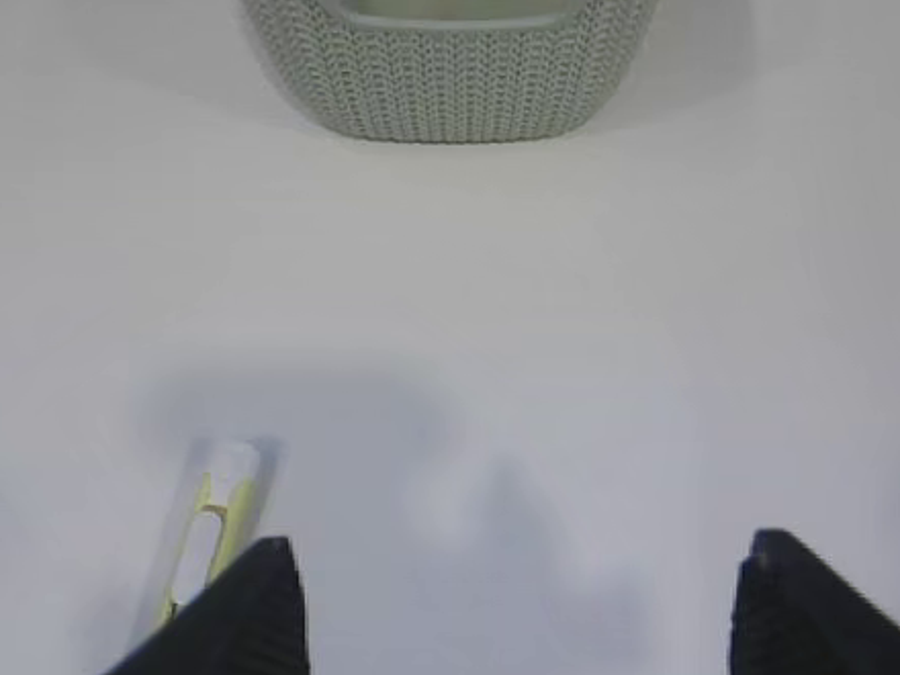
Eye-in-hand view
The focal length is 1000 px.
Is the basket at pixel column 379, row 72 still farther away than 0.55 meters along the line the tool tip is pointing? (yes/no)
No.
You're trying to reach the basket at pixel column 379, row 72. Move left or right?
Left.
